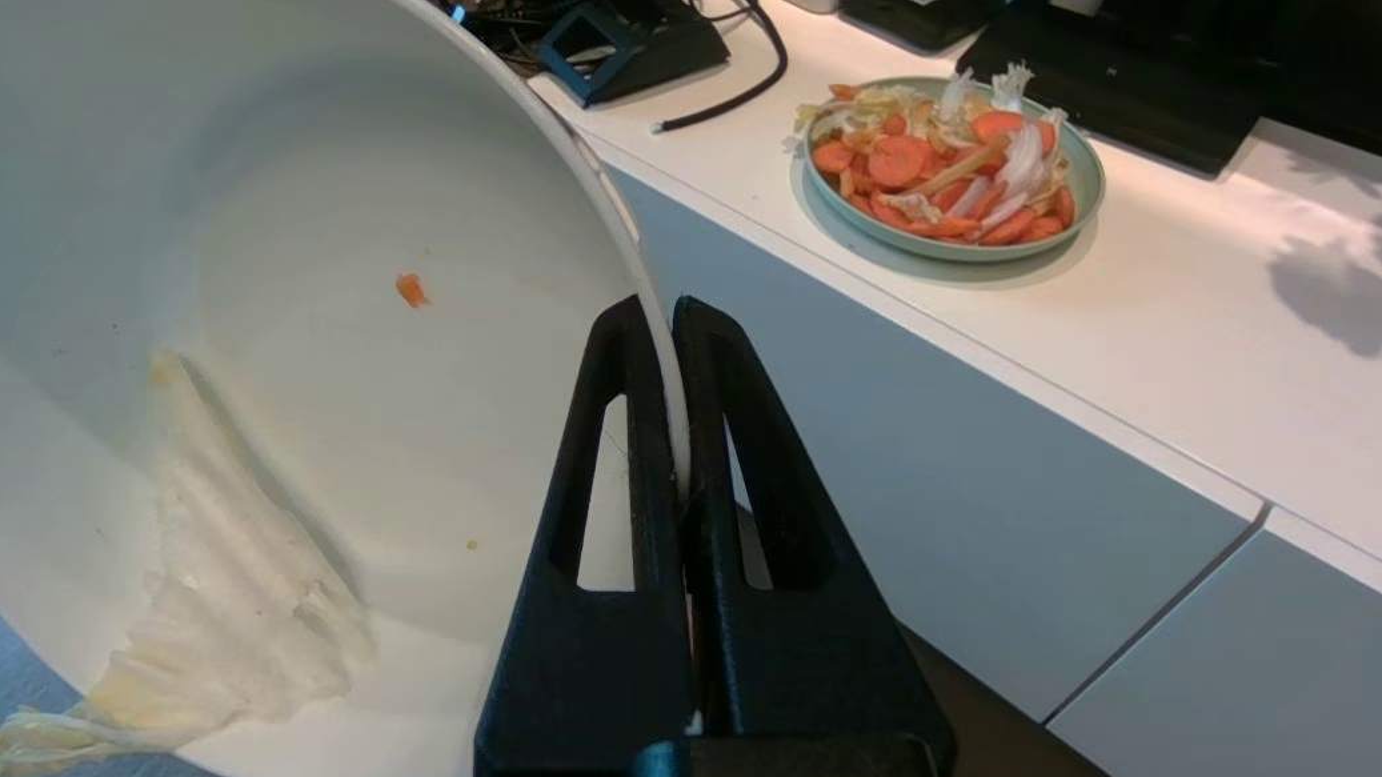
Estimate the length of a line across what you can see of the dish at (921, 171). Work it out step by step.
Physical size ≈ 19.6 cm
Edge pixels: (810, 181), (1095, 157)
Apparent size = √((1095 - 810)² + (181 - 157)²) = 286 px
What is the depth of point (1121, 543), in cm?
49.1
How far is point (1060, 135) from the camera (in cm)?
60.1
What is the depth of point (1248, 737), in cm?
50.8
